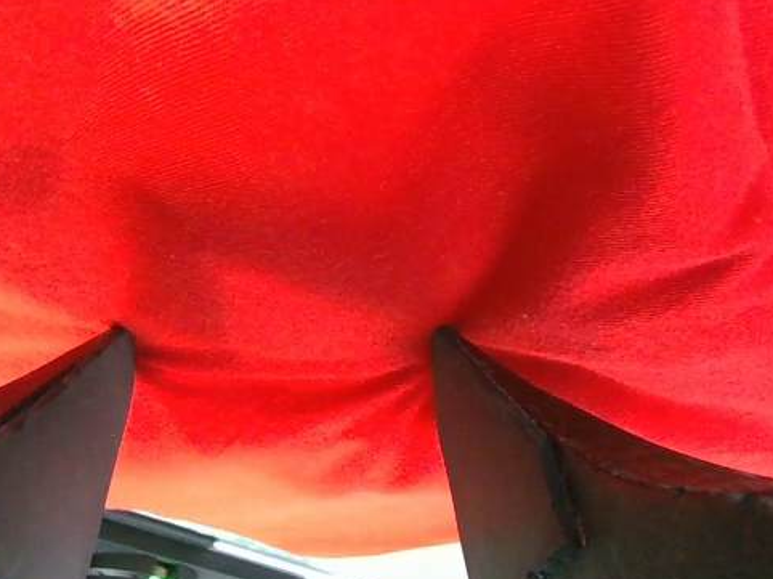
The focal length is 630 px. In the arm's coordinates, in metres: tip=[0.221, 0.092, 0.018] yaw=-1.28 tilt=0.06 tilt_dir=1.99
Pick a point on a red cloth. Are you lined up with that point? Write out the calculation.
Red cloth: at (281, 130)
Where the gripper would land: (280, 342)
Gap right in the picture: about 0.003 m
Gap up in the picture: about 0.066 m
Picture right, in the arm's axes = (cos(yaw), sin(yaw)) = (cos(-1.28), sin(-1.28)) = (0.287, -0.958)
Picture up, in the arm's axes = (-sin(yaw), cos(yaw)) = (0.958, 0.287)
Move = gap right * picture right + gap up * picture up = 0.003 * (0.287, -0.958) + 0.066 * (0.958, 0.287) = (0.064, 0.016) m
New position = tip + move = (0.221, 0.092) + (0.064, 0.016) = (0.285, 0.108) m
Distance to move = sqrt(0.064^2 + 0.016^2) = 0.066 m
Lined up (within 0.02 m)? 0.066 >= 0.02, so no
